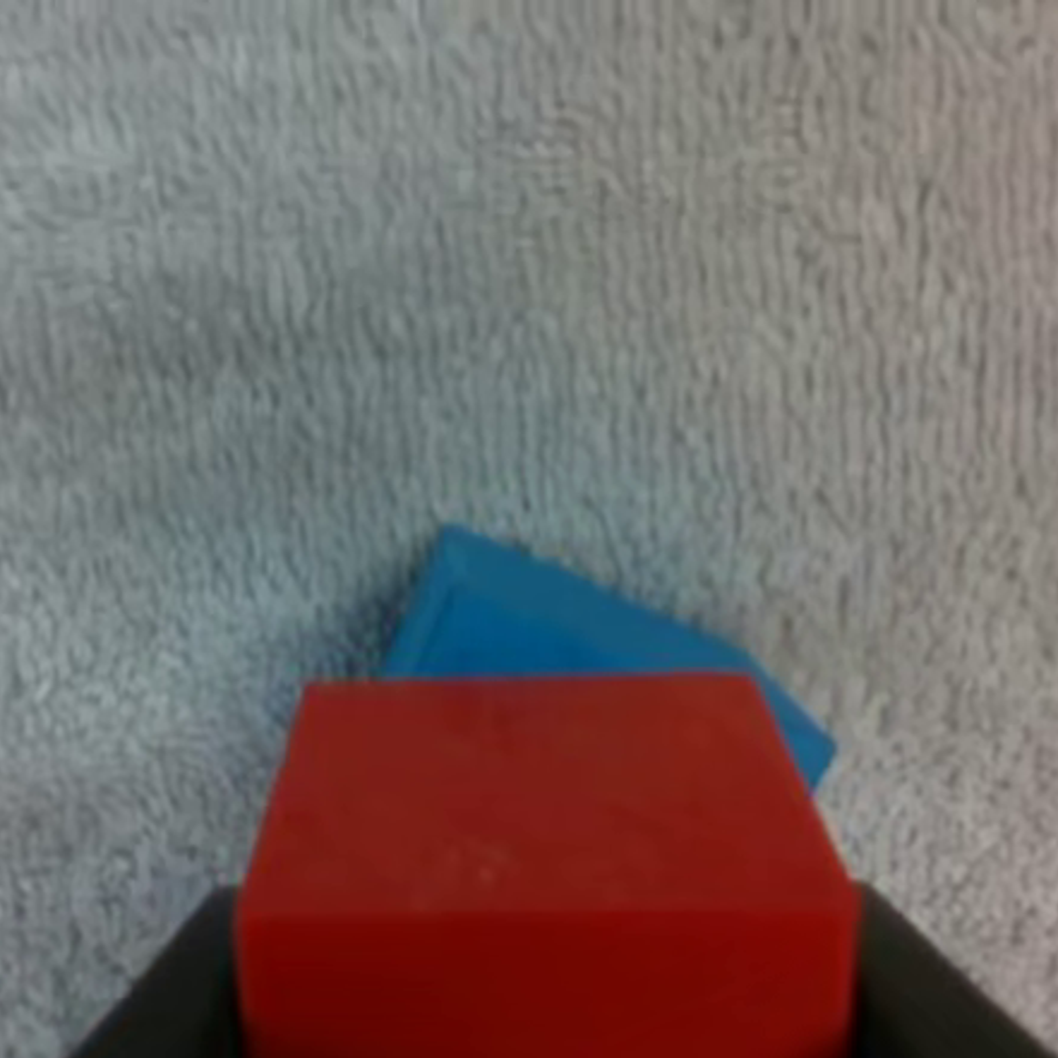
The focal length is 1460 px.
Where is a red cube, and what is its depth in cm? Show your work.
Pixel: (548, 912)
Opposite edges: (238, 912), (857, 912)
Size in pixels = 857 - 238 = 619 px
Actual size ≈ 3.9 cm
Depth = focal length · actual size / size in pixels = 1460 · 3.9 / 619 = 9.2 cm
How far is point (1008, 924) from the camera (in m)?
0.184
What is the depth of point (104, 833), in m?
0.174
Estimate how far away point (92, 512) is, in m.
0.165
